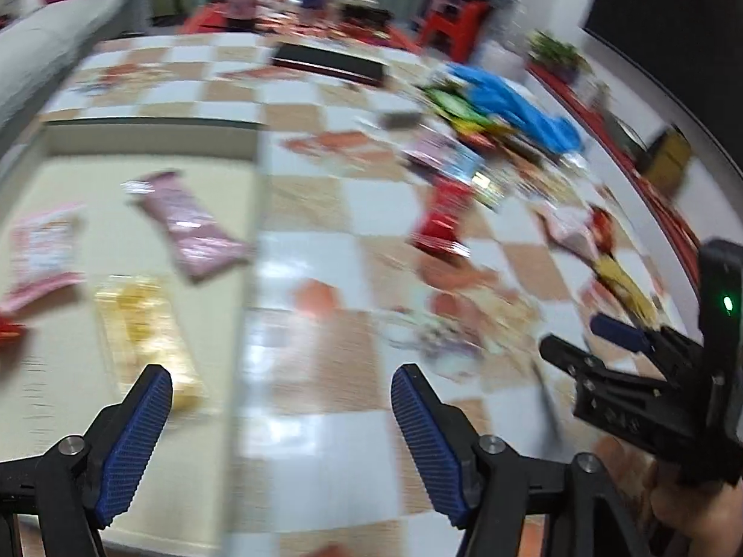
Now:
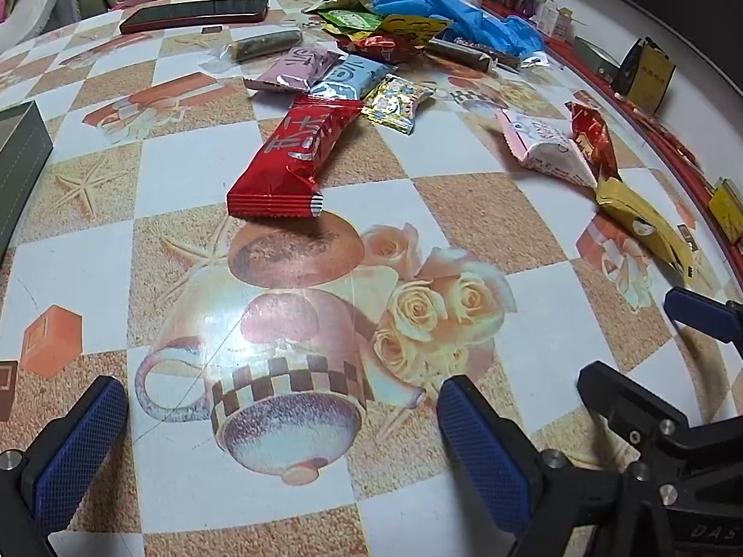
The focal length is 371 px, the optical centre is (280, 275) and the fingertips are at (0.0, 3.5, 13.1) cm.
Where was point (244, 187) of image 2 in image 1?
[423, 231]
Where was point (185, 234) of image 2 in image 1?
[387, 250]
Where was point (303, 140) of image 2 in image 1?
[448, 208]
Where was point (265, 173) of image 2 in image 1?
[434, 226]
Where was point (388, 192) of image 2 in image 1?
[487, 247]
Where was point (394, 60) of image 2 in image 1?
[484, 152]
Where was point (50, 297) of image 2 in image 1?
[305, 272]
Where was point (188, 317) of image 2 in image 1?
[401, 297]
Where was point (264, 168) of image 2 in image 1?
[434, 222]
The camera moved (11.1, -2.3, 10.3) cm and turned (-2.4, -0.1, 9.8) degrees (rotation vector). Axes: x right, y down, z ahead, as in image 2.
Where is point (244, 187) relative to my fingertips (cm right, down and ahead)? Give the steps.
In image 1: (423, 231)
Lens distortion: too large to triangulate
Depth ≈ 14.8 cm
Right of the camera = (x - centre x) × depth / focal length = (244 - 280) × 14.8 / 371 = -1.4 cm
Down from the camera = (y - centre y) × depth / focal length = (187 - 275) × 14.8 / 371 = -3.5 cm
From the fingertips = (right, down, depth) - fingertips = (-1.4, -3.5, 14.8) - (0.0, 3.5, 13.1) = (-1.4, -7.0, 1.7) cm
Would the fingertips close on that exact spot? no
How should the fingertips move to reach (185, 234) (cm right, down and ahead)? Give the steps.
In image 1: (387, 250)
Lens distortion: small
Without the rotation = (387, 250) rotated by (2.4, 0.1, -9.8) degrees = (381, 216)
Parallax in x = 381 - 185 = 196 px
Pixels from centre = 381 - 280 = 101 px
Depth = (focal length × move right - pixels from centre × move ahead) / parallax = (371 × 11.1 - 101 × 10.3) / 196 = (4118.1 - 1040.3) / 196 = 3077.8 / 196 = 15.7 cm
Right of the camera = (x - centre x) × depth / focal length = (185 - 280) × 15.7 / 371 = -4.0 cm
Down from the camera = (y - centre y) × depth / focal length = (234 - 275) × 15.7 / 371 = -1.7 cm
From the fingertips = (right, down, depth) - fingertips = (-4.0, -1.7, 15.7) - (0.0, 3.5, 13.1) = (-4.0, -5.2, 2.6) cm
Would the fingertips close on that exact spot? no
